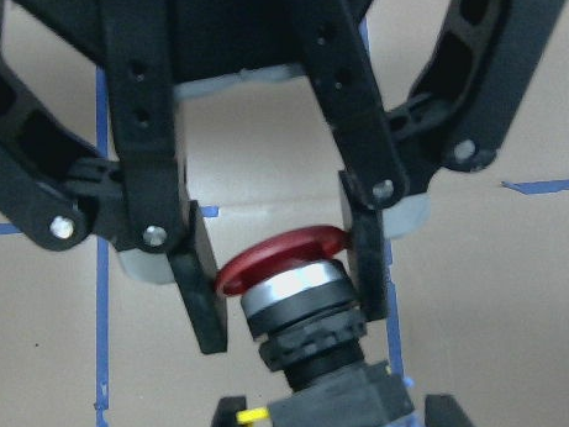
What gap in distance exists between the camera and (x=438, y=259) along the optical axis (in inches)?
18.24

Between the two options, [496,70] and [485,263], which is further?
[485,263]

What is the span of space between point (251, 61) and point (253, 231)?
37.6 cm

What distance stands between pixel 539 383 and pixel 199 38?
422mm

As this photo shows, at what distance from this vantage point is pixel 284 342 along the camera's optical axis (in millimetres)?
147

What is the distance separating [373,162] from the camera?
0.13m

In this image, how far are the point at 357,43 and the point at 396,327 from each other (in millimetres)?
376

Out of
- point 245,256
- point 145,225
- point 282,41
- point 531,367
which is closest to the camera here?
point 282,41

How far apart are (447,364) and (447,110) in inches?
14.09

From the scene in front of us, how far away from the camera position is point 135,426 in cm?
46.0

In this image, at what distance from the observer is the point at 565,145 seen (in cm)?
47.2

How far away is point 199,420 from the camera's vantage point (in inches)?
17.96

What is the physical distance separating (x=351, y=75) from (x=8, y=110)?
0.07 meters

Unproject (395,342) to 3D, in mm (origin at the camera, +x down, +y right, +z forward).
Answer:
(102, 88, 453)

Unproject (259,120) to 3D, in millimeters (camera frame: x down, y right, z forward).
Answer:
(-82, -22, 505)

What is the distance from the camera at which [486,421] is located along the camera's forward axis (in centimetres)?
43.3

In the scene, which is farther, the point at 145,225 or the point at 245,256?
the point at 245,256

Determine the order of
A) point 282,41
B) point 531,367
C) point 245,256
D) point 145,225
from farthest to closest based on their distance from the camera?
point 531,367
point 245,256
point 145,225
point 282,41

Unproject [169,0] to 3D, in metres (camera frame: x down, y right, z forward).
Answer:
(-0.037, -0.020, 0.102)

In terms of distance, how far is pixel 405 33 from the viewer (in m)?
0.51

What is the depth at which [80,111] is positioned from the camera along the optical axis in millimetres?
524

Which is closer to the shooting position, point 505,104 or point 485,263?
point 505,104

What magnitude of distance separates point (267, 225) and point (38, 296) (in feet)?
0.67
